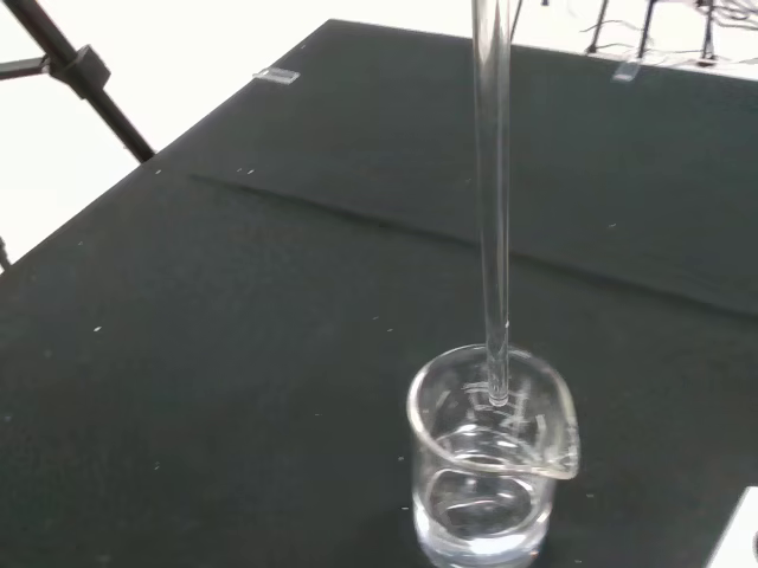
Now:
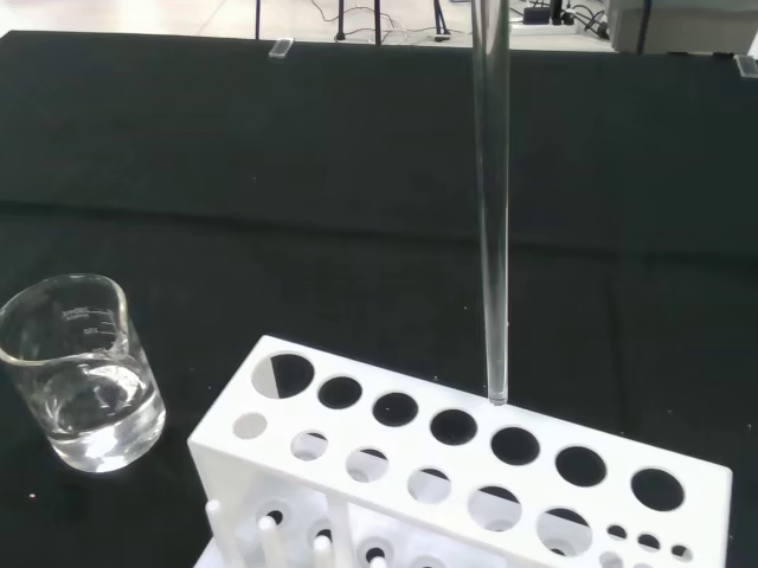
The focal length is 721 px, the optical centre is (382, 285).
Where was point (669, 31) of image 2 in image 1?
out of view
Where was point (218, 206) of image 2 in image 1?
[572, 254]
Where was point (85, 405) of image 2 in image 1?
[488, 507]
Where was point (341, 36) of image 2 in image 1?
[593, 48]
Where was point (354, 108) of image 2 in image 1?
[725, 154]
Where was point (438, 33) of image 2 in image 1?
[703, 58]
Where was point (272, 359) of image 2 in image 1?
out of view
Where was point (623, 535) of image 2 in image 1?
out of view
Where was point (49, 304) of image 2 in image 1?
[457, 372]
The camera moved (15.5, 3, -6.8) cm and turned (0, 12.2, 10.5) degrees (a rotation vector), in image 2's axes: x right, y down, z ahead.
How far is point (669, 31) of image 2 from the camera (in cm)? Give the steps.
Same point in image 1: out of view, so can't triangulate
Estimated depth ≈ 204.7 cm
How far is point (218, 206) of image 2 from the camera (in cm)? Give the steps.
Same point in image 1: (572, 254)
Lens distortion: small
Without the rotation = (572, 254) rotated by (0, -12.2, -10.5) degrees = (407, 236)
Parallax in x = 407 - 218 = 189 px
Pixels from centre = 407 - 382 = 25 px
Depth = (focal length * move right - pixels from centre * move ahead) / parallax = (721 * 15.5 - 25 * (-6.8)) / 189 = (11175.5 - (-170)) / 189 = 11345.5 / 189 = 60.0 cm
